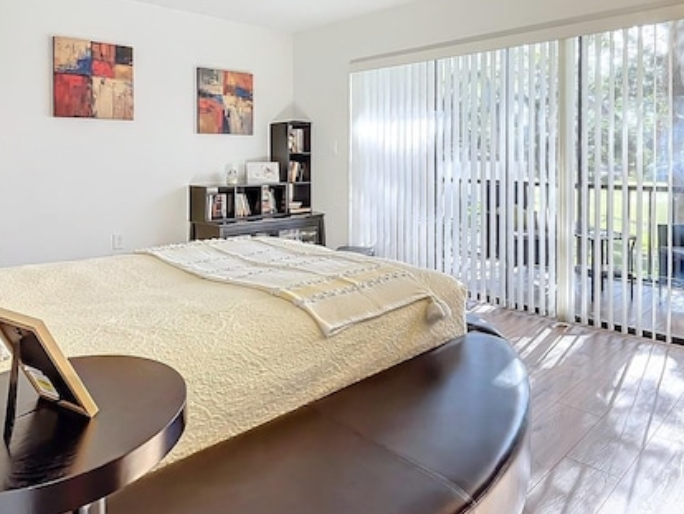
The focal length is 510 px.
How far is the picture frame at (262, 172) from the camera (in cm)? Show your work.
Edge pixels: (244, 172), (279, 172)
Actual span ≈ 35.4 cm
Span in pixels = 279 - 244 = 35 px
Distance from the camera = focal length · actual span / span in pixels = 510 · 35.4 / 35 = 515.8 cm
